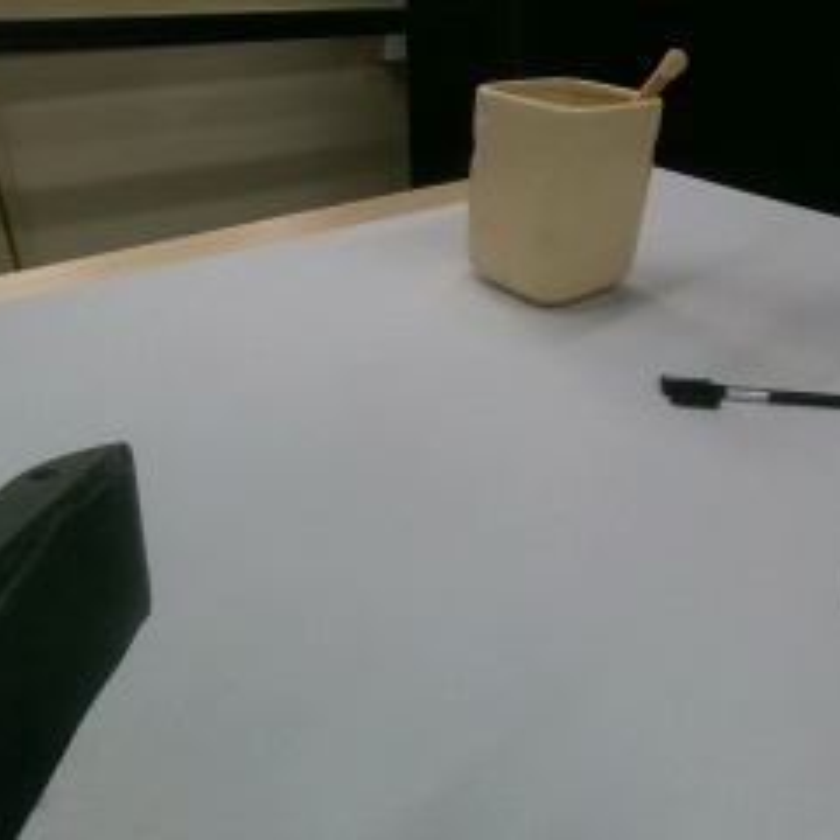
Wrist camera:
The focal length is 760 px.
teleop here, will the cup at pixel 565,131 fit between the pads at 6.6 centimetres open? No
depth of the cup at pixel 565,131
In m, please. 0.382 metres.
